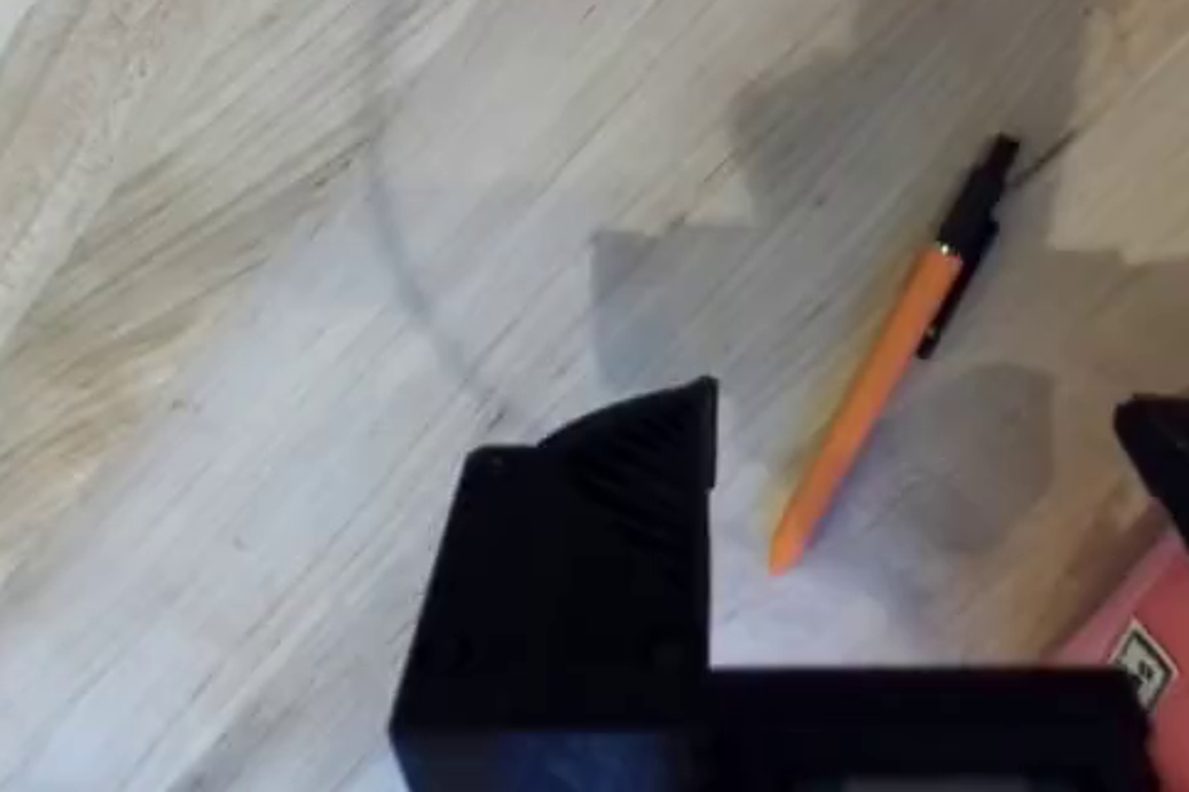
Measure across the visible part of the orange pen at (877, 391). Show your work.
Actual span ≈ 14.5 cm
Edges: (779, 571), (1015, 140)
Span in the image = √((1015 - 779)² + (571 - 140)²) = 491 px
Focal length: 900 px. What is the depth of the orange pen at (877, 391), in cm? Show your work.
Depth = focal length × actual span / span in the image = 900 × 14.5 / 491 = 26.6 cm
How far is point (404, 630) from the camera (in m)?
0.306
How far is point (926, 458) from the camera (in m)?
0.272
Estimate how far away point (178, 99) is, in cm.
25.7
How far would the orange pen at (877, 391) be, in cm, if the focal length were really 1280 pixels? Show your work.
Depth = focal length × actual span / span in the image = 1280 × 14.5 / 491 = 37.8 cm
